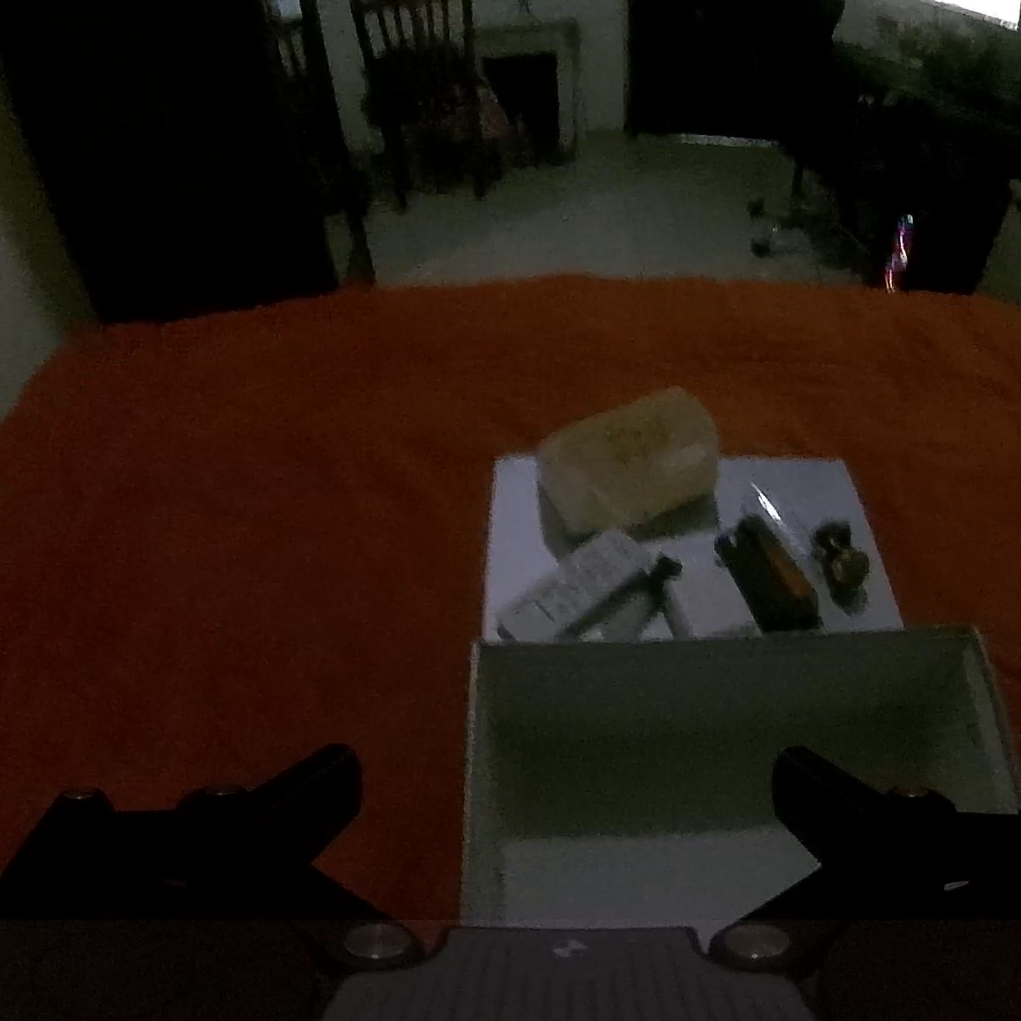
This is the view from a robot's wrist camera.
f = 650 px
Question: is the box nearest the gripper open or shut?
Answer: It's open at the top.

Question: check: width of the beige tissue pack at (631, 468) < 40 millimeters? Yes or no?
Answer: no

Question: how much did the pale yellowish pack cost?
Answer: can't tell from the photo

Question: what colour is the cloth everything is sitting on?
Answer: reddish orange

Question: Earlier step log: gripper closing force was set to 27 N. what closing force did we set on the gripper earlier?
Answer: 27 N

